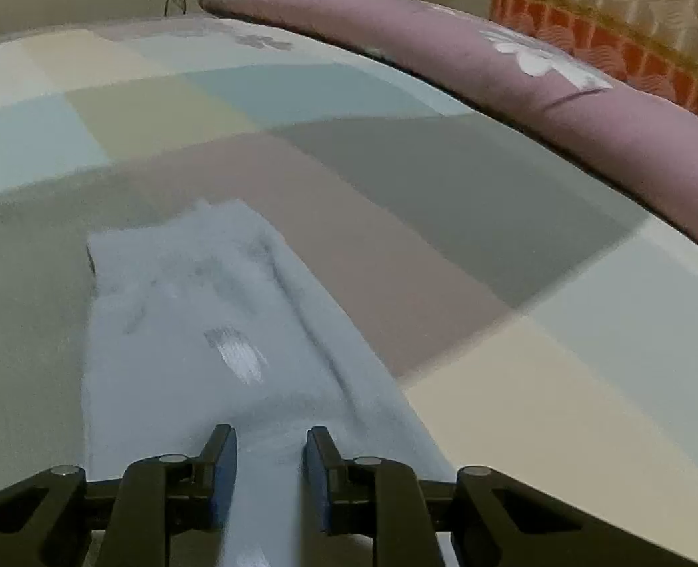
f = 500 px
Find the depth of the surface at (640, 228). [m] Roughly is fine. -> 0.40
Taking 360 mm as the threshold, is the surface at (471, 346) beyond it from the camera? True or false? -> False
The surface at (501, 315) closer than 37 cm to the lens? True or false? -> True
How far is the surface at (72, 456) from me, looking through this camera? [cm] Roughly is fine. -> 13
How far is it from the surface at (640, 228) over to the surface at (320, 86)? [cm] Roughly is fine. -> 34
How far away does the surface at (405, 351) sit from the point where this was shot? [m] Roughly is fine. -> 0.21
